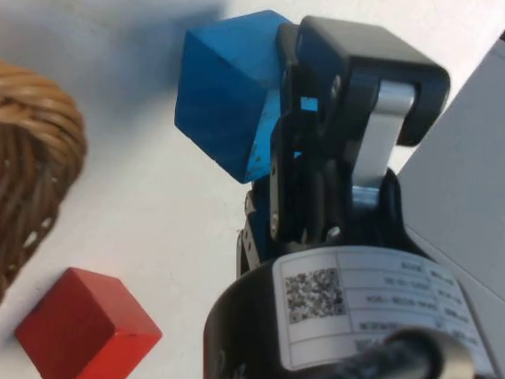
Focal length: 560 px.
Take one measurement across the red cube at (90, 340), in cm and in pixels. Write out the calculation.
Physical size ≈ 6.7 cm
Edges: (42, 297), (128, 374)
Size in pixels = √((128 - 42)² + (374 - 297)²) = 115 px
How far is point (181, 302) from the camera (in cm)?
43.7
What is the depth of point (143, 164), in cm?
29.8
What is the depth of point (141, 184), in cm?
30.8
